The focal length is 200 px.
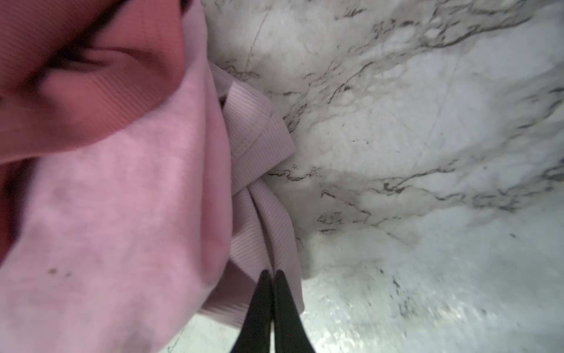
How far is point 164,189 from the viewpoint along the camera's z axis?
0.074 meters

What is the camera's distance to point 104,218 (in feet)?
0.235

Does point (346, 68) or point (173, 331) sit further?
point (346, 68)

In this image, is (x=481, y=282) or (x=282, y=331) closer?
(x=282, y=331)

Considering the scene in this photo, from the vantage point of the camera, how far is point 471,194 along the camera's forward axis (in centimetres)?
9.0

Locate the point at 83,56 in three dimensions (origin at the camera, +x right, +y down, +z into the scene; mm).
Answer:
(-79, -44, 82)

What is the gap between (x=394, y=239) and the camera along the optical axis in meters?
0.101

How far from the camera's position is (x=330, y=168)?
0.115 m

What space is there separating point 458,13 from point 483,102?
0.042 meters

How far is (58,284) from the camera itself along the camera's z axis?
67 mm

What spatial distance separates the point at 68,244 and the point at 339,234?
0.386 ft

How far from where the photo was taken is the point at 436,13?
97 millimetres

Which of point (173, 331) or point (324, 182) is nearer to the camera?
point (173, 331)

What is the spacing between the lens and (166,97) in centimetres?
8.3

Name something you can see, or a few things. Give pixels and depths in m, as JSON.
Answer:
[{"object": "crumpled rose-red cloth", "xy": [75, 76], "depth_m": 0.072}, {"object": "brighter pink cloth", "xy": [121, 213], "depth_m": 0.072}]

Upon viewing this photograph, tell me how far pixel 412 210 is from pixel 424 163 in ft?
0.073

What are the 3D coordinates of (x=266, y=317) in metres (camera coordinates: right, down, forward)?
(-0.002, 0.046, 0.066)
